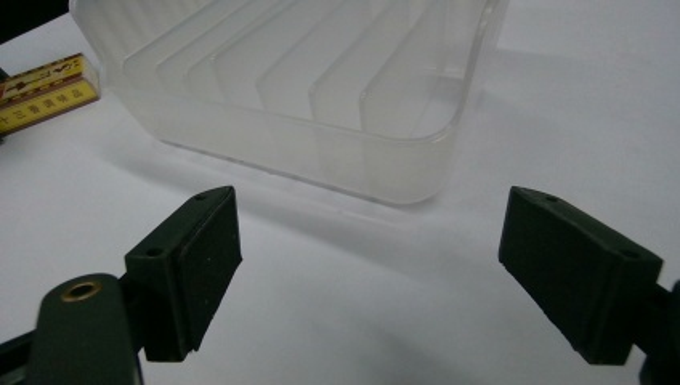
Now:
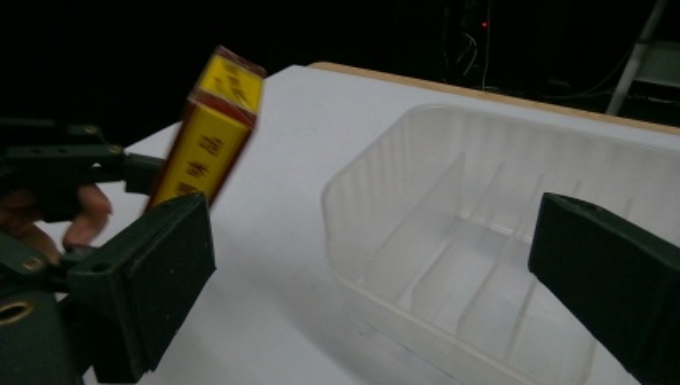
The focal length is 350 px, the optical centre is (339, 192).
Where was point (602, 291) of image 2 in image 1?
on the gripper
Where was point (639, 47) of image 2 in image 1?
out of view
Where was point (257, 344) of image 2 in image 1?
[68, 178]
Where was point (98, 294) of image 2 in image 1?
on the gripper
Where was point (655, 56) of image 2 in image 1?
out of view
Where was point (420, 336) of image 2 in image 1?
[179, 118]
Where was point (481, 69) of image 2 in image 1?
out of view
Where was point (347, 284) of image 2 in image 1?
[113, 90]
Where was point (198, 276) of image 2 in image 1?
on the gripper
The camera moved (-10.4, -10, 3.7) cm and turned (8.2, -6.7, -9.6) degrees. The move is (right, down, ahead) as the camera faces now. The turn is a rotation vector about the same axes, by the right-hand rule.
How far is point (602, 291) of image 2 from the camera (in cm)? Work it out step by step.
In image 1: it moves with the camera, so can't triangulate
Estimated depth ≈ 7.4 cm
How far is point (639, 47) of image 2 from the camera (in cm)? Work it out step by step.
In image 1: out of view, so can't triangulate
Estimated depth ≈ 125.0 cm
